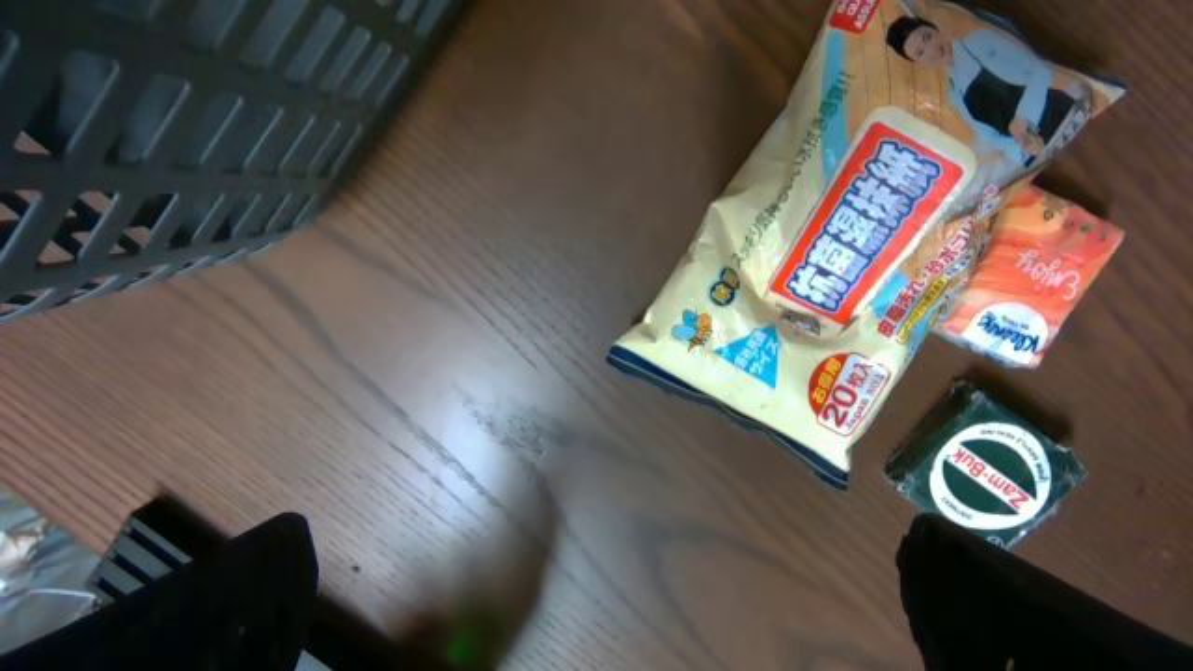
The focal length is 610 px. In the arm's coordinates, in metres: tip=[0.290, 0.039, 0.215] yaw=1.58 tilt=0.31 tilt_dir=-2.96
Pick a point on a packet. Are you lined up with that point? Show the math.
Packet: at (1054, 243)
Where the gripper would land: (620, 347)
Gap right in the image ≈ 0.190 m
Gap up in the image ≈ 0.051 m
Image right, in the arm's axes = (cos(yaw), sin(yaw)) = (cos(1.58), sin(1.58)) = (-0.009, 1.000)
Image up, in the arm's axes = (-sin(yaw), cos(yaw)) = (-1.000, -0.009)
Move = gap right * image right + gap up * image up = 0.190 * (-0.009, 1.000) + 0.051 * (-1.000, -0.009) = (-0.053, 0.190) m
Goal = tip + move = (0.290, 0.039) + (-0.053, 0.190) = (0.237, 0.229) m
Distance to move = sqrt((-0.053)^2 + 0.190^2) = 0.197 m
Lined up (within 0.02 m)? 0.197 >= 0.02, so no
